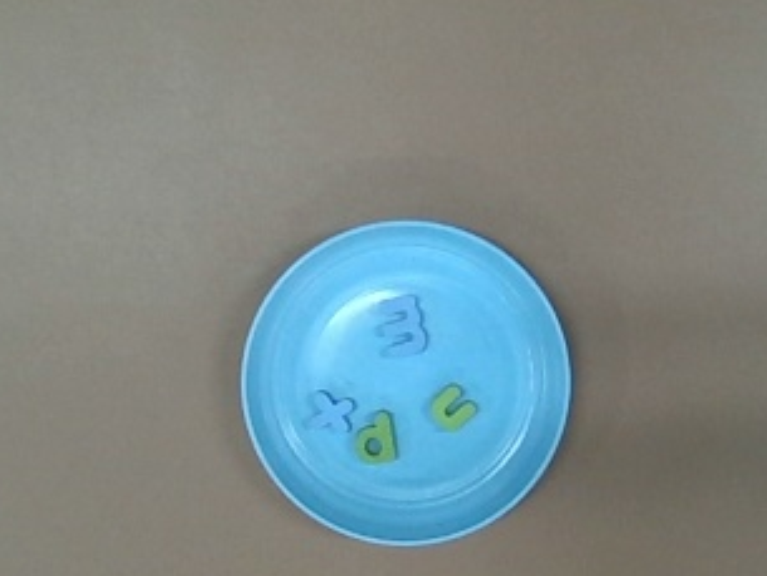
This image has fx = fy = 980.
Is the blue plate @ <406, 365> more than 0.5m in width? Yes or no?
No

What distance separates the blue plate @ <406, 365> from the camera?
613mm

